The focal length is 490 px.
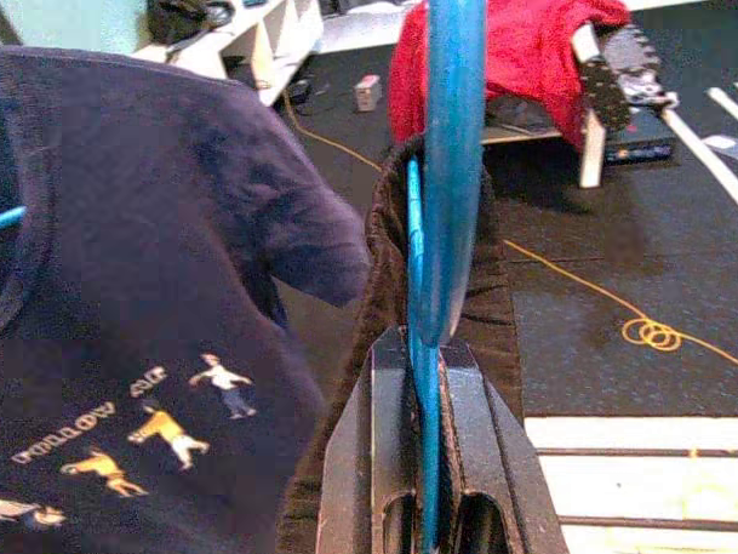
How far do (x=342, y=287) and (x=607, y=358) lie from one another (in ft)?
2.71

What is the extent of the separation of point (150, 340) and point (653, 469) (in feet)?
2.99

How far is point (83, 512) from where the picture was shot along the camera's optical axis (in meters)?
0.39

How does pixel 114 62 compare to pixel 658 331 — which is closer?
pixel 114 62

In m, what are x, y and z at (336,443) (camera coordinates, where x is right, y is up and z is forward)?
(-0.005, -0.025, 0.074)

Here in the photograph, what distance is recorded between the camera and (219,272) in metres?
0.35

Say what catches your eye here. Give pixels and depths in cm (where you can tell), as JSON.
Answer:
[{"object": "blue hanger", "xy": [450, 160]}, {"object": "navy shirt", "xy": [130, 295], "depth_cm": 30.9}]

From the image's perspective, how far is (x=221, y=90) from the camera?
0.31m

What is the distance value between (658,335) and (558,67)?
627 millimetres

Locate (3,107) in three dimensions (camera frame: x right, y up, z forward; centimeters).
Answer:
(-18.2, 8.4, 24.3)

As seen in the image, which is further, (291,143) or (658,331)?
(658,331)

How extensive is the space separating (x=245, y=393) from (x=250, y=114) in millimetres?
226

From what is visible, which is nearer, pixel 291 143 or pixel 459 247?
pixel 459 247

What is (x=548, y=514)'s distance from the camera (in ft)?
0.22

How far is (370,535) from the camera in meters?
0.06

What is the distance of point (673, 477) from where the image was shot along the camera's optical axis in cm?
86.6

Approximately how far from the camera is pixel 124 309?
0.31 meters

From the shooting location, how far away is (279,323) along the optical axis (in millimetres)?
431
